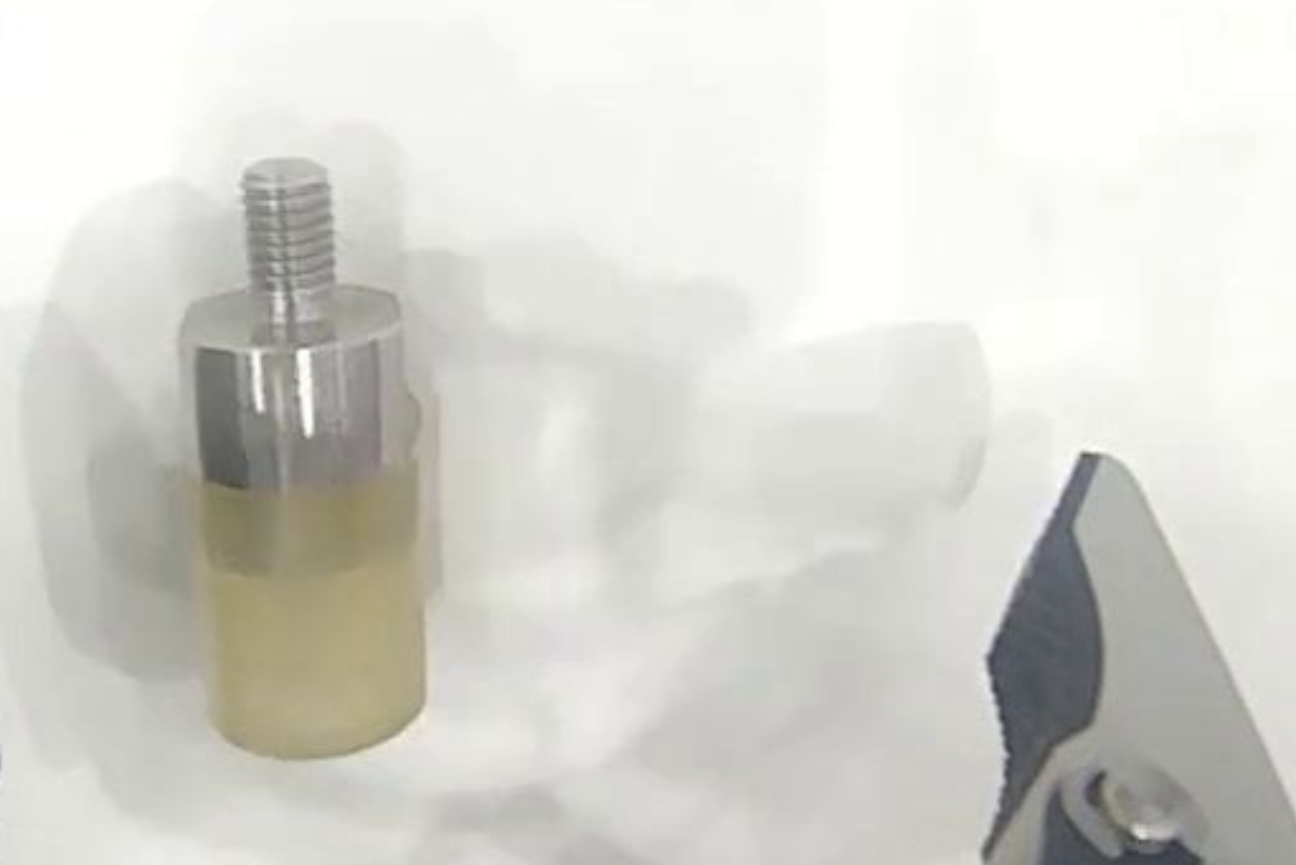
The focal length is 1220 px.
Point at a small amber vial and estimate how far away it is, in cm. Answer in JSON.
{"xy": [295, 358], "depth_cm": 12.2}
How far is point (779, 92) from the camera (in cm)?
13.5
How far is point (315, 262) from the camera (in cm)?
12.7
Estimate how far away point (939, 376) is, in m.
0.14
